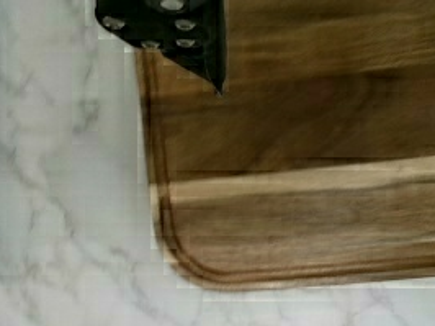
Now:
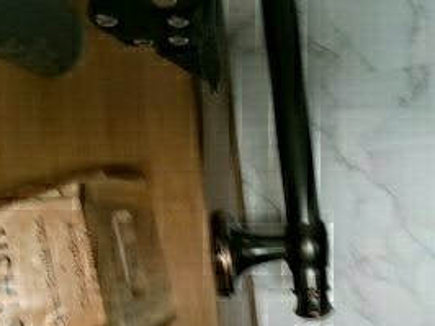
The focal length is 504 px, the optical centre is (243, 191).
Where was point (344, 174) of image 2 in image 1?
[22, 191]
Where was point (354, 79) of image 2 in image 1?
[37, 107]
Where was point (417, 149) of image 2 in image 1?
[87, 170]
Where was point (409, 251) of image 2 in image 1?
[75, 259]
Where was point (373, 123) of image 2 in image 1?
[51, 146]
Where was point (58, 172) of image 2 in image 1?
out of view
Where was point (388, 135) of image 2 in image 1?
[63, 156]
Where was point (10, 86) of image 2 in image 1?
out of view
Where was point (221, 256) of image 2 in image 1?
out of view
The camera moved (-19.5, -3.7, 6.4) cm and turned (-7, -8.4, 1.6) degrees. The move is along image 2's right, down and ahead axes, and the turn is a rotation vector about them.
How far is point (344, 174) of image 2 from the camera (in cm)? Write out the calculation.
Same point in image 1: (22, 191)
Lens distortion: small
With the camera's turn undone = (22, 191) rotated by (7, 8.4, -1.6) degrees = (104, 136)
Parallax in x = 104 - 344 = -240 px
Pixels from centre = 104 - 243 = -139 px
Depth = (focal length * move right - pixels from centre * move ahead) / parallax = (504 * (-19.5) - (-139) * 6.4) / (-240) = (-9828 - (-889.6)) / (-240) = -8938.4 / (-240) = 37.2 cm
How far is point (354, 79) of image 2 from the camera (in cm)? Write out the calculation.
Same point in image 1: (37, 107)
Lens distortion: small
With the camera's turn undone = (37, 107) rotated by (7, 8.4, -1.6) degrees = (112, 52)
Parallax in x = 112 - 354 = -242 px
Pixels from centre = 112 - 243 = -131 px
Depth = (focal length * move right - pixels from centre * move ahead) / parallax = (504 * (-19.5) - (-131) * 6.4) / (-242) = (-9828 - (-838.4)) / (-242) = -8989.6 / (-242) = 37.1 cm
